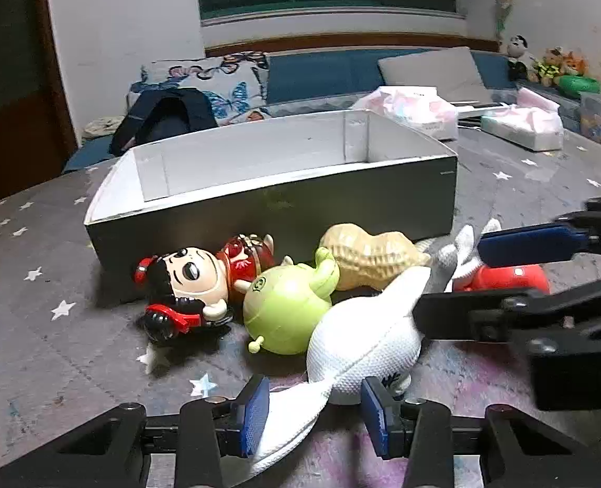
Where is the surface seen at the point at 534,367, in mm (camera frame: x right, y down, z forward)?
(58, 29, 80)

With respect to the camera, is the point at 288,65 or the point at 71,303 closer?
the point at 71,303

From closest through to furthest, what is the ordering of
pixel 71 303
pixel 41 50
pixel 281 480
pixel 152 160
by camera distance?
1. pixel 281 480
2. pixel 71 303
3. pixel 152 160
4. pixel 41 50

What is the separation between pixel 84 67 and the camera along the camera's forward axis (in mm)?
1693

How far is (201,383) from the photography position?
20.7 cm

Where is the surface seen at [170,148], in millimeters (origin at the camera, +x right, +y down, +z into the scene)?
(-142, -108, 405)

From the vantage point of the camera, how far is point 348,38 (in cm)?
224.1

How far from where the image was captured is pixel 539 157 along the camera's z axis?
0.484 metres

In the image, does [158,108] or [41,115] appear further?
[41,115]

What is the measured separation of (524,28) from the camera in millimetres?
2053

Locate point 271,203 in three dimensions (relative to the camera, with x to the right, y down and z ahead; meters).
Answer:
(-0.019, -0.027, 0.260)

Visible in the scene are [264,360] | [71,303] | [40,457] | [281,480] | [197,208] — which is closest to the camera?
[40,457]

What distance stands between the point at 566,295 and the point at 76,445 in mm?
134

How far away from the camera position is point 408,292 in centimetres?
18.8

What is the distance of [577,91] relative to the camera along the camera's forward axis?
1.664 meters

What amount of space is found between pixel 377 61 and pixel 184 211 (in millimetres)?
2050

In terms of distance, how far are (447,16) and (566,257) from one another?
319.7 centimetres

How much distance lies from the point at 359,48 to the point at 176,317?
236.6 centimetres

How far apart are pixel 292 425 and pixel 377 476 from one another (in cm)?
5.2

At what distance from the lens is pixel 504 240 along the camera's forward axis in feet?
0.575

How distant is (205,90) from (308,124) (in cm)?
137.3

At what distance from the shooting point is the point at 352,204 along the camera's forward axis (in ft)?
0.908

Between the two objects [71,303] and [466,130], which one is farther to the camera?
[466,130]
